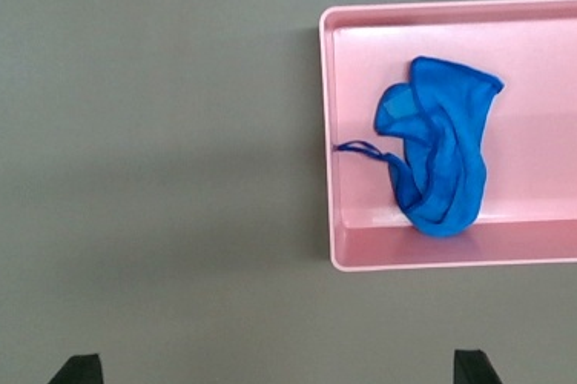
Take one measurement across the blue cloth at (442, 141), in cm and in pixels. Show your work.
True size ~ 16.2 cm
Edge pixels: (394, 196), (498, 78)
Size in the image = sqrt((498 - 394)**2 + (196 - 78)**2) = 157 px
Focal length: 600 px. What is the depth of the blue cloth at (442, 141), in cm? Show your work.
Depth = focal length * true size / size in the image = 600 * 16.2 / 157 = 61.9 cm
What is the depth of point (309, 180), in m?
0.643
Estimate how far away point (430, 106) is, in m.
0.601
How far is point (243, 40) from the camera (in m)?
0.622
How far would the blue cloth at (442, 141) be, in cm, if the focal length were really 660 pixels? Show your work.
Depth = focal length * true size / size in the image = 660 * 16.2 / 157 = 68.1 cm
